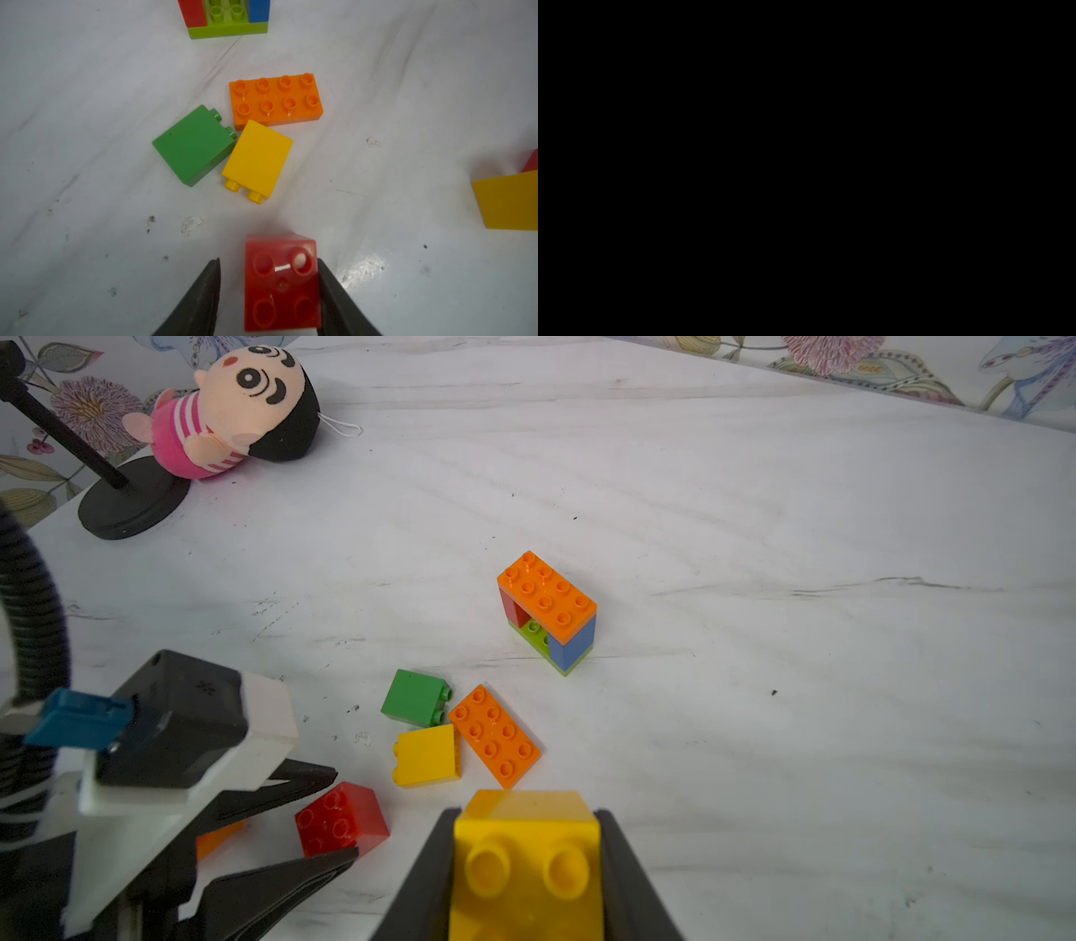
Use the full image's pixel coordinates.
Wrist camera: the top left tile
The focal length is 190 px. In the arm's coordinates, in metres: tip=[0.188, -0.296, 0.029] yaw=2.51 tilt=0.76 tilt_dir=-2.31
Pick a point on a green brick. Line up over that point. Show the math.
Green brick: at (193, 146)
Spot straight below the gripper: (266, 270)
Offset right in the picture ≈ -0.042 m
Offset up in the picture ≈ 0.063 m
Picture right, in the arm's axes = (cos(yaw), sin(yaw)) = (cos(2.51), sin(2.51)) = (-0.807, 0.590)
Picture up, in the arm's axes = (-sin(yaw), cos(yaw)) = (-0.590, -0.807)
Move = offset right × picture right + offset up × picture up = -0.042 × (-0.807, 0.590) + 0.063 × (-0.590, -0.807) = (-0.003, -0.076) m
New position = tip + move = (0.188, -0.296) + (-0.003, -0.076) = (0.185, -0.372) m
Length of the move = √((-0.003)² + (-0.076)²) = 0.076 m
Lined up before moving (within 0.02 m)? 0.076 ≥ 0.02, so no
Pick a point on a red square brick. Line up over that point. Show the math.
Red square brick: at (281, 285)
Spot straight below the gripper: (266, 270)
Offset right in the picture ≈ 0.005 m
Offset up in the picture ≈ -0.001 m
Picture right, in the arm's axes = (cos(yaw), sin(yaw)) = (cos(2.51), sin(2.51)) = (-0.807, 0.590)
Picture up, in the arm's axes = (-sin(yaw), cos(yaw)) = (-0.590, -0.807)
Move = offset right × picture right + offset up × picture up = 0.005 × (-0.807, 0.590) + (-0.001) × (-0.590, -0.807) = (-0.003, 0.004) m
New position = tip + move = (0.188, -0.296) + (-0.003, 0.004) = (0.185, -0.292) m
Length of the move = √((-0.003)² + 0.004²) = 0.005 m
Lined up before moving (within 0.02 m)? 0.005 < 0.02, so yes
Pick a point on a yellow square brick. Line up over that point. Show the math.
Yellow square brick: at (258, 158)
Spot straight below the gripper: (266, 270)
Offset right in the picture ≈ -0.004 m
Offset up in the picture ≈ 0.056 m
Picture right, in the arm's axes = (cos(yaw), sin(yaw)) = (cos(2.51), sin(2.51)) = (-0.807, 0.590)
Picture up, in the arm's axes = (-sin(yaw), cos(yaw)) = (-0.590, -0.807)
Move = offset right × picture right + offset up × picture up = -0.004 × (-0.807, 0.590) + 0.056 × (-0.590, -0.807) = (-0.030, -0.048) m
New position = tip + move = (0.188, -0.296) + (-0.030, -0.048) = (0.158, -0.344) m
Length of the move = √((-0.030)² + (-0.048)²) = 0.057 m
Lined up before moving (within 0.02 m)? 0.057 ≥ 0.02, so no
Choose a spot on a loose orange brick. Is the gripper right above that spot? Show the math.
Loose orange brick: at (277, 98)
Spot straight below the gripper: (266, 270)
Offset right in the picture ≈ 0.009 m
Offset up in the picture ≈ 0.100 m
Picture right, in the arm's axes = (cos(yaw), sin(yaw)) = (cos(2.51), sin(2.51)) = (-0.807, 0.590)
Picture up, in the arm's axes = (-sin(yaw), cos(yaw)) = (-0.590, -0.807)
Move = offset right × picture right + offset up × picture up = 0.009 × (-0.807, 0.590) + 0.100 × (-0.590, -0.807) = (-0.066, -0.075) m
New position = tip + move = (0.188, -0.296) + (-0.066, -0.075) = (0.122, -0.371) m
Length of the move = √((-0.066)² + (-0.075)²) = 0.100 m
Lined up (within 0.02 m)? 0.100 ≥ 0.02, so no
